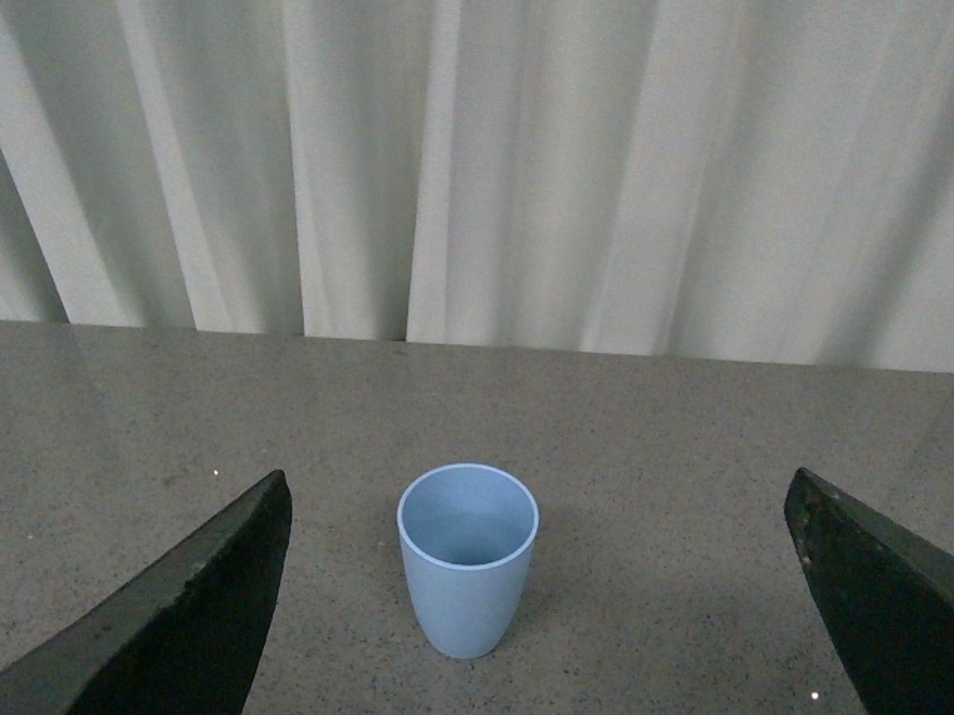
Input: my fingertips and the cup: how far apart?
A: 151 millimeters
B: 297 millimeters
Output: B
